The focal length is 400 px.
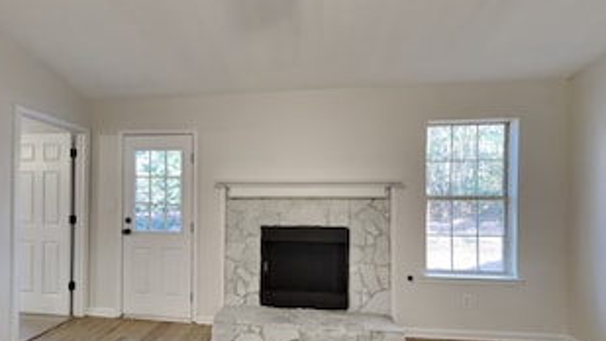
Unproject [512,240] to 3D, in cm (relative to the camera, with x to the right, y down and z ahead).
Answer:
(190, 68, 396)

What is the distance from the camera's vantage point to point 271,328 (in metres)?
3.36

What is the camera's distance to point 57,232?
3893 mm

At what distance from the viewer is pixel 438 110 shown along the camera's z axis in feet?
13.2

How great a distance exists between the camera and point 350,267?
390cm

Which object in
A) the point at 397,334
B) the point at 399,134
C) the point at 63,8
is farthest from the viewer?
the point at 399,134

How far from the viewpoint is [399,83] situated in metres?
4.00

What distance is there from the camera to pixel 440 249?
4.00 meters

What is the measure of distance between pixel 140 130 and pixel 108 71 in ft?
2.31

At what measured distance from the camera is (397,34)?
3.26 m

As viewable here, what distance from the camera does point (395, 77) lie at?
389 centimetres

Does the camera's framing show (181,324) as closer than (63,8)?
No

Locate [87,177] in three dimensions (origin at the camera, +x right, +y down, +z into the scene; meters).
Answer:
(-2.31, 0.09, 4.01)

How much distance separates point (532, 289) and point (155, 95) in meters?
4.07

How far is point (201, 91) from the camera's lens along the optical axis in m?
4.06

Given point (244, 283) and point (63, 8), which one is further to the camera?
point (244, 283)

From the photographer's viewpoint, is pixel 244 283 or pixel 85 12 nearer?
pixel 85 12

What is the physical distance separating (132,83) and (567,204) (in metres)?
4.20

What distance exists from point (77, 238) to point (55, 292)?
2.08ft

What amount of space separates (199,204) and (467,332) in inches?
112

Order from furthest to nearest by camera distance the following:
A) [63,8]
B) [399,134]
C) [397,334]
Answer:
1. [399,134]
2. [397,334]
3. [63,8]

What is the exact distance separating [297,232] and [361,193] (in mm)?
733

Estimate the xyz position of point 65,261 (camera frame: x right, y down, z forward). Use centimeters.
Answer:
(-252, 97, 387)
